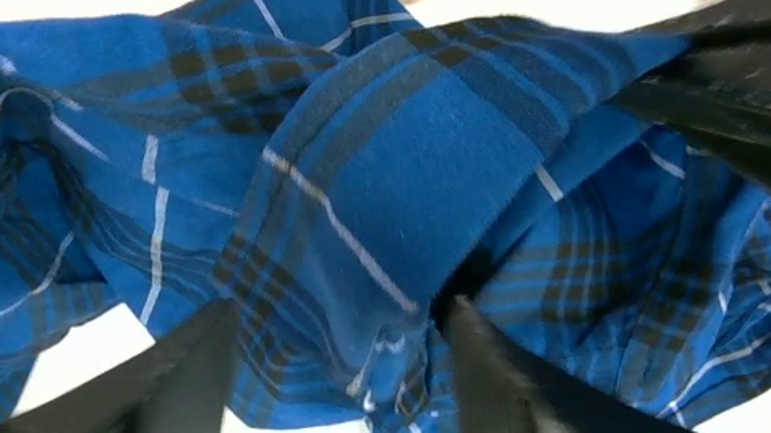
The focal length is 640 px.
### How far ahead of the fingertips, along the gripper's axis, is the bunched cloth @ (357, 167) (cm)?
1.5 centimetres.

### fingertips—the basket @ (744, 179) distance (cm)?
I can't find the basket in this picture.

